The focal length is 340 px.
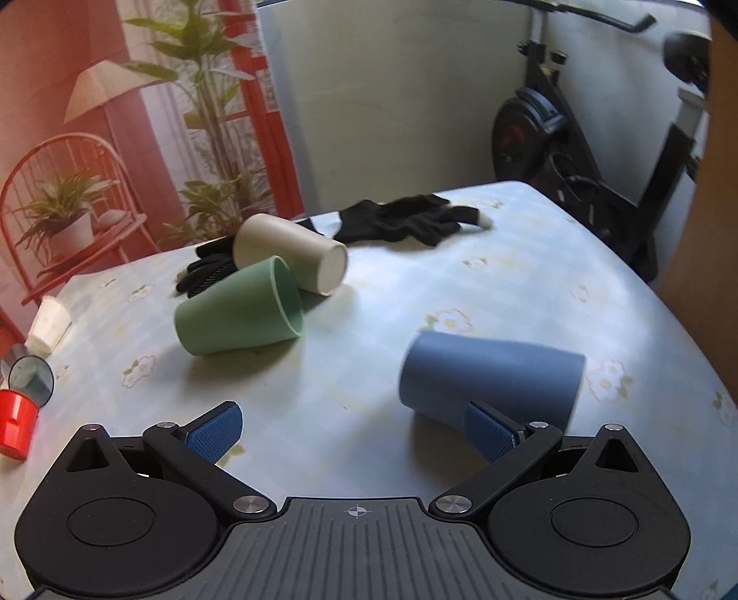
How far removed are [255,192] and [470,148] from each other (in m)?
0.910

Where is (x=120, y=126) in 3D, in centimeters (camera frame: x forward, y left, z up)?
(63.6, 63.0, 51.9)

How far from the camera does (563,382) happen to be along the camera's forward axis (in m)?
0.152

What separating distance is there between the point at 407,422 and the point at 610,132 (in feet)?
3.956

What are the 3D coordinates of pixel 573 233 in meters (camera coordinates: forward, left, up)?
(0.367, -0.274, 0.114)

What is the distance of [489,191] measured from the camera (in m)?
0.473

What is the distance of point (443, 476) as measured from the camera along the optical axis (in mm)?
200

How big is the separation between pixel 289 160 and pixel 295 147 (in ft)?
0.720

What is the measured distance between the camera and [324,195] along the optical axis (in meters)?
1.378

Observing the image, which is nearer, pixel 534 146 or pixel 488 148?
pixel 534 146

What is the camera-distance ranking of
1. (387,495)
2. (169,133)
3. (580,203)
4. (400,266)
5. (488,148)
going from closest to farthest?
1. (387,495)
2. (400,266)
3. (580,203)
4. (169,133)
5. (488,148)

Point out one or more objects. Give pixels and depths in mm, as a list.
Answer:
- cream cup (291, 256): 318 mm
- blue cup (489, 383): 174 mm
- green cup (240, 316): 268 mm
- flowered table (531, 286): 309 mm
- exercise bike (577, 148): 731 mm

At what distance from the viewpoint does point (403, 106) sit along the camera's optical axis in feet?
3.786

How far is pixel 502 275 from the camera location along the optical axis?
1.074 ft

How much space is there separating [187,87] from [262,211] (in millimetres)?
485

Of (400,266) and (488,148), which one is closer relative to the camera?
(400,266)

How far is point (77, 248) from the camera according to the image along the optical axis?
2.329 feet

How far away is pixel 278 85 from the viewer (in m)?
1.025
